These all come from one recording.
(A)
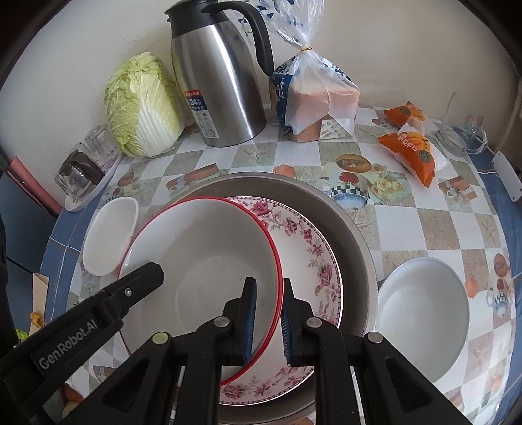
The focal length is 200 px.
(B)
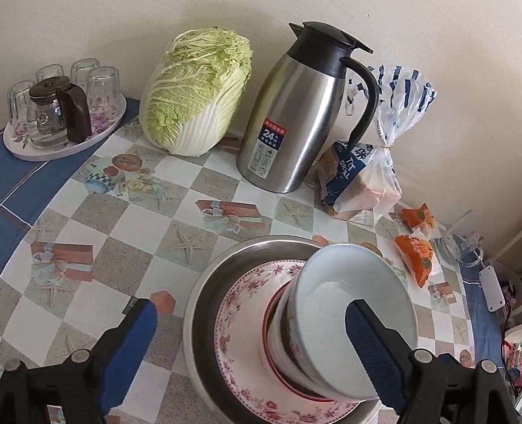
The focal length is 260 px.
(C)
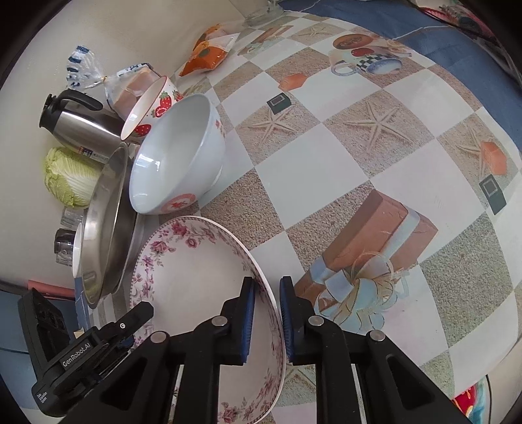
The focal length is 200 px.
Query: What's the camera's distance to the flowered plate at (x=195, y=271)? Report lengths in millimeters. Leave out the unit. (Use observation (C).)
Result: 156
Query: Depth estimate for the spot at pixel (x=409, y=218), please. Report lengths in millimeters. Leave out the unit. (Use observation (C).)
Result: 97
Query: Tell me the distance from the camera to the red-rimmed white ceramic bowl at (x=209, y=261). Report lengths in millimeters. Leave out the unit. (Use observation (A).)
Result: 151
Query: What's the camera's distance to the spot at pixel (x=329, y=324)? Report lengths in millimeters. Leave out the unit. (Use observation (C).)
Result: 72
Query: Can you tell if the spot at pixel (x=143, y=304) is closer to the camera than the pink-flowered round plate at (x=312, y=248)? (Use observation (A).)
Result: Yes.
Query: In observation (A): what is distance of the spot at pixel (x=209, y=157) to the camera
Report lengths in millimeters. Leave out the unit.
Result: 314
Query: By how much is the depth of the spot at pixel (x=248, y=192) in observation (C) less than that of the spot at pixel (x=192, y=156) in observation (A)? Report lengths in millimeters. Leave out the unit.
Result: 170
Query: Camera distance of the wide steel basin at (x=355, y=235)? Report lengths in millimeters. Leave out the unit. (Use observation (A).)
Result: 145
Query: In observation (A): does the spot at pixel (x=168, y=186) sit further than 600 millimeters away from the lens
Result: No.
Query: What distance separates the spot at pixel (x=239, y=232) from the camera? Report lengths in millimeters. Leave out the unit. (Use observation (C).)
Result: 153
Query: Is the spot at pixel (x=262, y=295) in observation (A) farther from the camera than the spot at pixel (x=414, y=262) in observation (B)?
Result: No.
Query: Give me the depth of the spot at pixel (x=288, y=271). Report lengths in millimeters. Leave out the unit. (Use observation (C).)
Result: 129
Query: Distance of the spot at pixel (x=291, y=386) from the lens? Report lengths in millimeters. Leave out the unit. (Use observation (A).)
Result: 103
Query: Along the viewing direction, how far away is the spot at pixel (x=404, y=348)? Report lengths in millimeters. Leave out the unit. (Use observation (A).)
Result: 138
